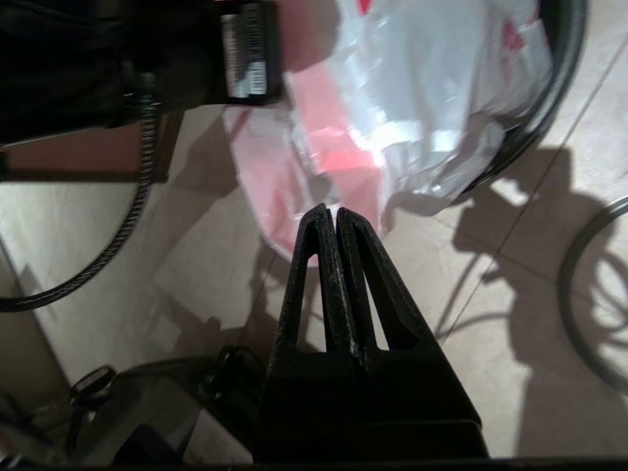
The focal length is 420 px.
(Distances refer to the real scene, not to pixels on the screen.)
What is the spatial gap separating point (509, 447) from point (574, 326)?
194 millimetres

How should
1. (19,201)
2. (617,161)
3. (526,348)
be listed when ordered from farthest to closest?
(19,201) → (526,348) → (617,161)

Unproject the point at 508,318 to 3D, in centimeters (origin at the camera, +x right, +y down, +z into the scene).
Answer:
(25.6, 11.0, 56.0)

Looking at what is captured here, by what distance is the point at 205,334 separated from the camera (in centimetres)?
84.0

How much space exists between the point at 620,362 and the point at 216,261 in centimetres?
63.9

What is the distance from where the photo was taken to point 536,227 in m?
0.532

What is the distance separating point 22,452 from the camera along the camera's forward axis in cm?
41.4

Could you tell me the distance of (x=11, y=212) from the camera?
118.6 centimetres

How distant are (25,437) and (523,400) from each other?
59.6cm

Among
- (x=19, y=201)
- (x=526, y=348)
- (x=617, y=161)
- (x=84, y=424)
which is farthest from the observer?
(x=19, y=201)

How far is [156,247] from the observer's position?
0.888 m

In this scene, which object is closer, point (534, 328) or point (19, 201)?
point (534, 328)

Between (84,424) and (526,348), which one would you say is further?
(84,424)

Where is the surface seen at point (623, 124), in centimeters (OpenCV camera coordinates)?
(34.7, -12.4, 47.7)

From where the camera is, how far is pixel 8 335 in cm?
111.7

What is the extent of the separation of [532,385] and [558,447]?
0.271 ft

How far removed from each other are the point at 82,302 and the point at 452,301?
905 mm

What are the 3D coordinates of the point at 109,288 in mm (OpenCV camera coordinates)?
(-485, 126, 984)

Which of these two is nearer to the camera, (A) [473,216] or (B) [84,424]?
(A) [473,216]

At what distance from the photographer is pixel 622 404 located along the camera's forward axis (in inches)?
19.93

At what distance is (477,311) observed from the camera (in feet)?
1.902

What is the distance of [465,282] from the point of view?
22.97 inches

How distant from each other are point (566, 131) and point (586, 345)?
26.0 cm
